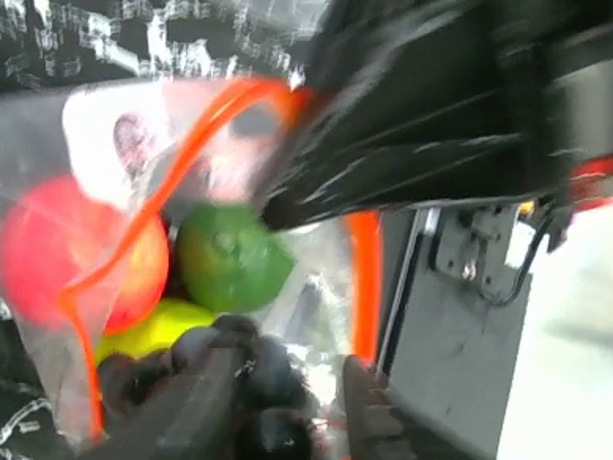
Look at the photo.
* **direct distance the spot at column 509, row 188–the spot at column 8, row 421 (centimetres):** 34
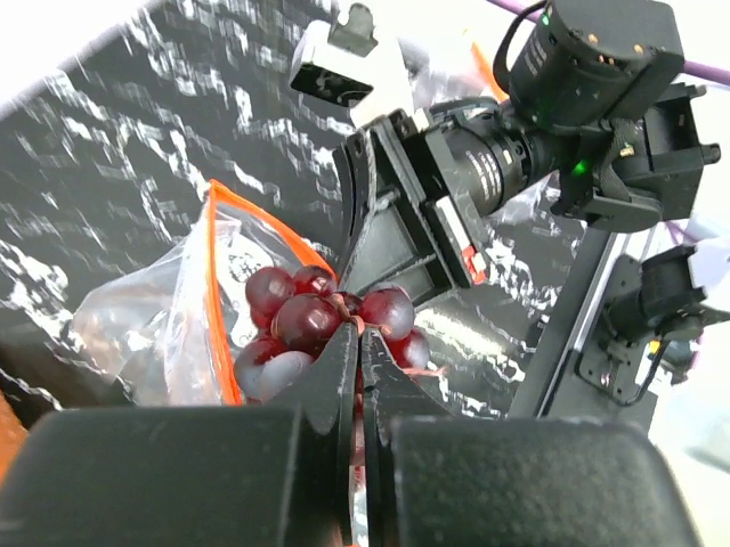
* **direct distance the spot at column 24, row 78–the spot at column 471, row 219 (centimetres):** 60
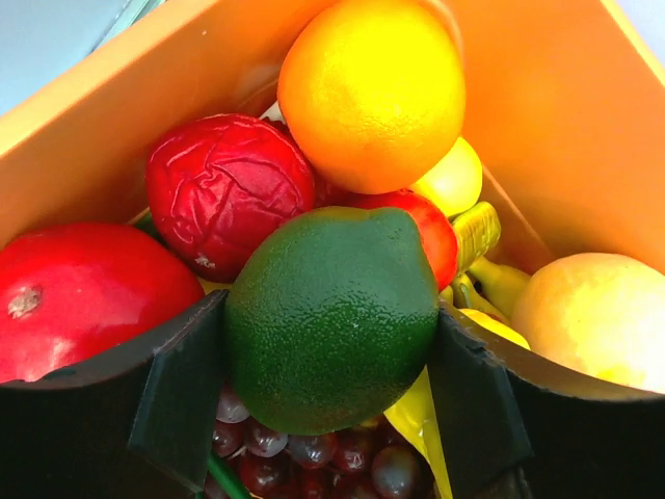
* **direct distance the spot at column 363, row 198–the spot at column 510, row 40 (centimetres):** 9
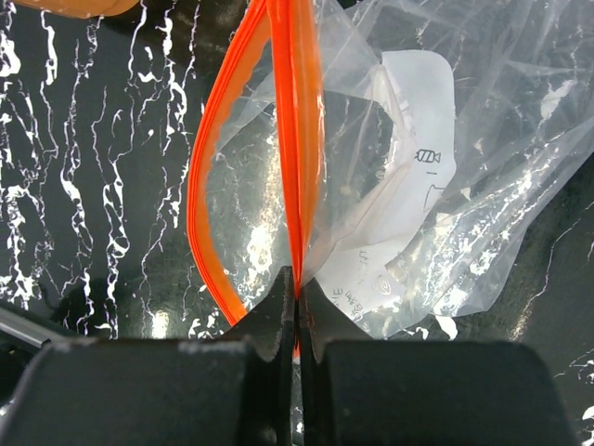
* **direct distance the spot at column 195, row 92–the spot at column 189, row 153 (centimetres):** 5
